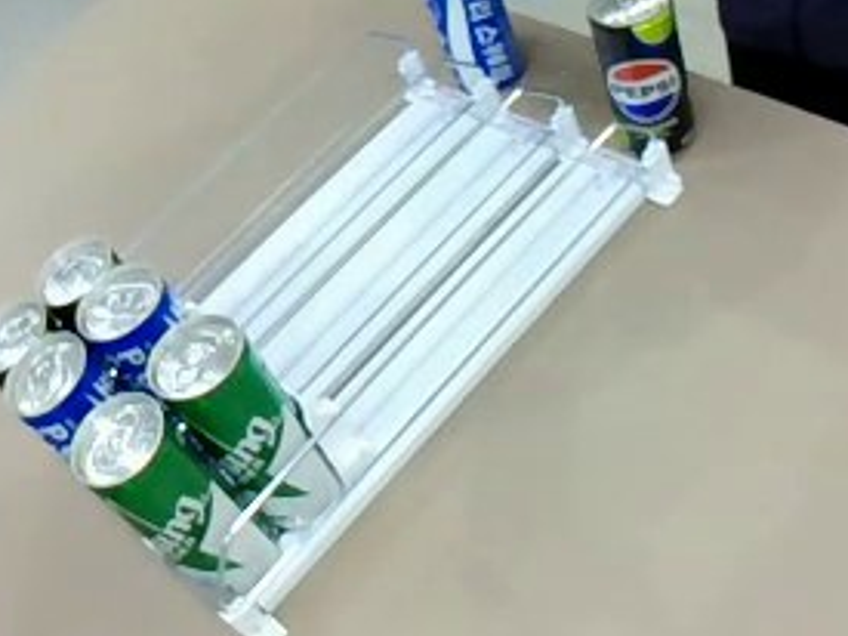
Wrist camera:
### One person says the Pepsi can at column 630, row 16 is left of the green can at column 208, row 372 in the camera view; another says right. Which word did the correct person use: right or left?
right

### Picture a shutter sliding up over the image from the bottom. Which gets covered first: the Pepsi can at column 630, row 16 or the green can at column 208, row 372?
the green can

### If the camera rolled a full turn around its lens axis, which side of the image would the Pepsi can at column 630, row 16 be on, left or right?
right

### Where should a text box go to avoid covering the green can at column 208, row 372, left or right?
right

